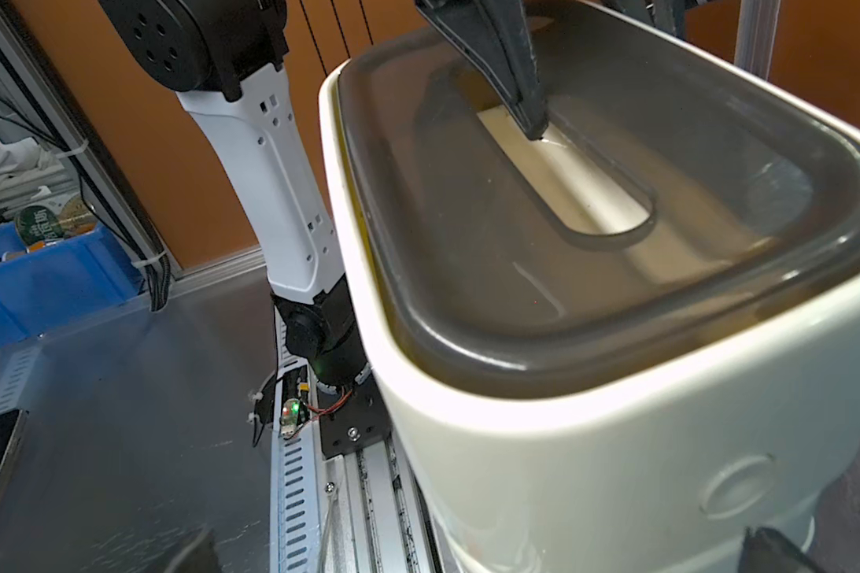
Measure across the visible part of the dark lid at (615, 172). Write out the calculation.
True span ≈ 10.4 cm
Opposite edges: (370, 252), (804, 112)
Apparent span = √((804 − 370)² + (252 − 112)²) = 456 px
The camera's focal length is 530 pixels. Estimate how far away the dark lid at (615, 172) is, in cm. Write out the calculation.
Distance = focal length × true span / apparent span = 530 × 10.4 / 456 = 12.1 cm
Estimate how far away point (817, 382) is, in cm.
9.0
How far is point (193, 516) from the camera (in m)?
0.508
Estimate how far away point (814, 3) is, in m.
0.790
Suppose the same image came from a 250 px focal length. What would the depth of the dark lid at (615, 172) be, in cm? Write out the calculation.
Distance = focal length × true span / apparent span = 250 × 10.4 / 456 = 5.7 cm
